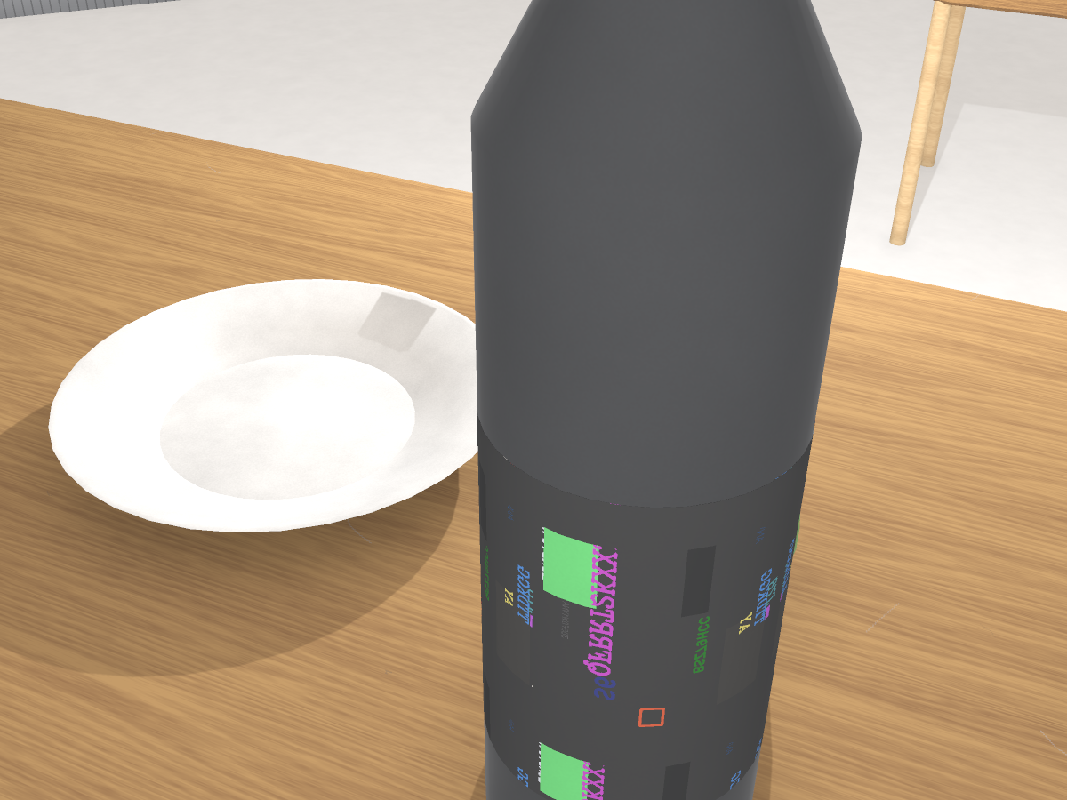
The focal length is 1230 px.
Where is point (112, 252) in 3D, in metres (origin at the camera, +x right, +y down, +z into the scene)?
(-0.248, -0.087, 0.725)

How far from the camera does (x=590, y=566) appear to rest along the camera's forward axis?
30.0cm

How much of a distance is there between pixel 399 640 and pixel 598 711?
153 millimetres

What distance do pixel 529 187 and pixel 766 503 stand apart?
0.10 m

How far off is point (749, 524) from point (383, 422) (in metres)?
0.30

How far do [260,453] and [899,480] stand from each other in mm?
286

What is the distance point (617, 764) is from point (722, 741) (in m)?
0.03

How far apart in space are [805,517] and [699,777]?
20.1cm

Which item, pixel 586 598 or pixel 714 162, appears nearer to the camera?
pixel 714 162

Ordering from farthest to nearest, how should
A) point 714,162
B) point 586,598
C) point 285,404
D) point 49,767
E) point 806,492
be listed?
1. point 285,404
2. point 806,492
3. point 49,767
4. point 586,598
5. point 714,162

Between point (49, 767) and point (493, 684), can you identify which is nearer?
point (493, 684)

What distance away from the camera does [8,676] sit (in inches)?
17.67

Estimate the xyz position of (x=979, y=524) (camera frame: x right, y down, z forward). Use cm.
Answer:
(19.0, 5.3, 52.4)

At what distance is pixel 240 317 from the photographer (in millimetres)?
633

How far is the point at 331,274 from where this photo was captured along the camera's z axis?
704 millimetres

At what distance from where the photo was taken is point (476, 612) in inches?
18.80

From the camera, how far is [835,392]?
60.7cm

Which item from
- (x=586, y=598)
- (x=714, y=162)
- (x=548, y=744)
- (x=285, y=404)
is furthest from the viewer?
(x=285, y=404)

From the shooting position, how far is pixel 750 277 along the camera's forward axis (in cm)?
25.6

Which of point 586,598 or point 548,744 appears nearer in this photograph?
point 586,598

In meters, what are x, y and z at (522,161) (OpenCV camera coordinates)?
(-0.002, -0.049, 0.255)

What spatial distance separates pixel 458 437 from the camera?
1.790 ft

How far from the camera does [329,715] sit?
0.43 m
